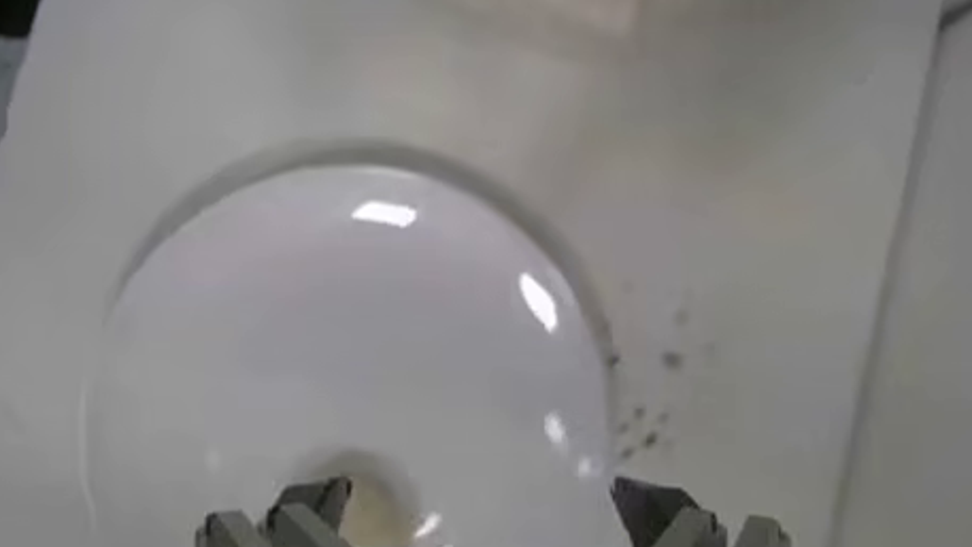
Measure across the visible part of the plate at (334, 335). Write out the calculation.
Actual span ≈ 30.0 cm
Opposite edges: (91, 403), (592, 347)
Span in the image = √((592 - 91)² + (403 - 347)²) = 504 px
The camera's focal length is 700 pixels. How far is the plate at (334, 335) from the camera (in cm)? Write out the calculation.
Depth = focal length × actual span / span in the image = 700 × 30.0 / 504 = 41.7 cm
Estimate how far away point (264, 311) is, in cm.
42.1
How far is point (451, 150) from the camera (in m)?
0.448
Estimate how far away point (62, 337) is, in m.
0.409
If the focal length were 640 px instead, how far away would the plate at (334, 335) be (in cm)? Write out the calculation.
Depth = focal length × actual span / span in the image = 640 × 30.0 / 504 = 38.1 cm
